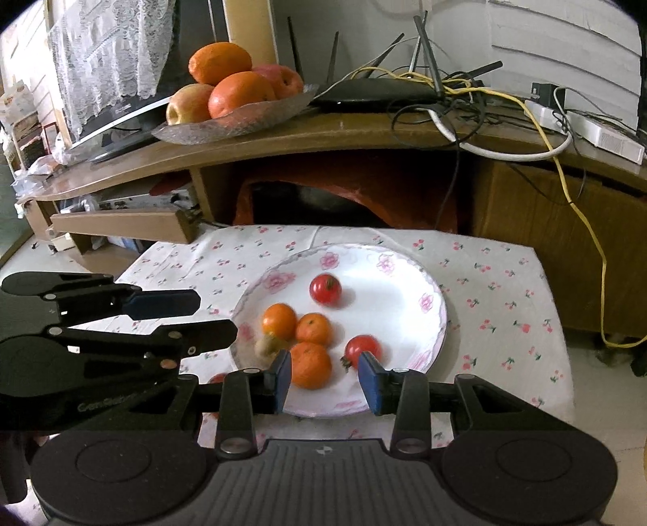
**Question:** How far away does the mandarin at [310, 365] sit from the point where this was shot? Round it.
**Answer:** 21 cm

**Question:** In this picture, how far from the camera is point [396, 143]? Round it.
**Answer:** 29 cm

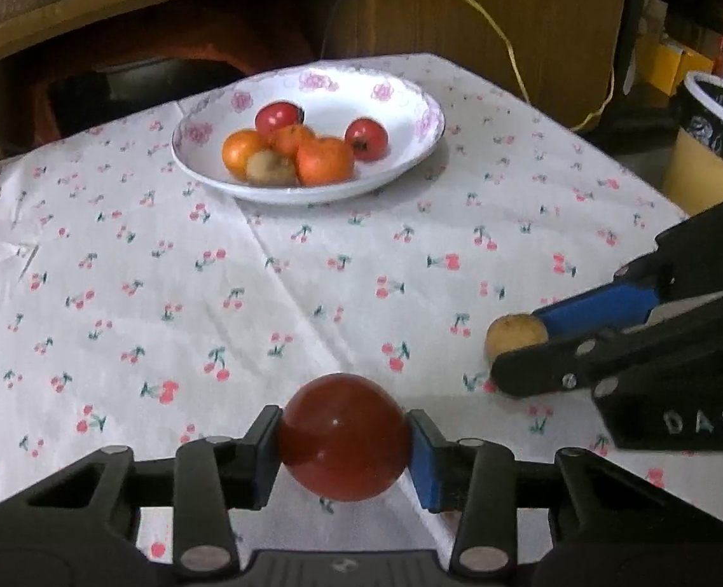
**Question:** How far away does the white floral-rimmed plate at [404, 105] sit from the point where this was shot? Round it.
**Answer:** 34 cm

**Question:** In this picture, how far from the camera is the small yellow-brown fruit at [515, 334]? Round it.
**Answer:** 17 cm

